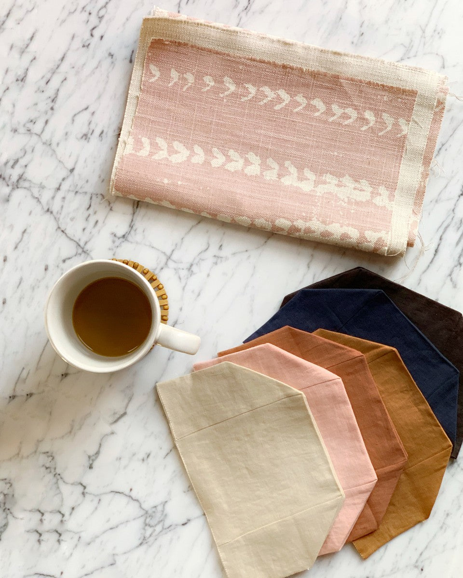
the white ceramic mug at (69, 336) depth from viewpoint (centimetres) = 58
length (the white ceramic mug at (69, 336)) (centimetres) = 12
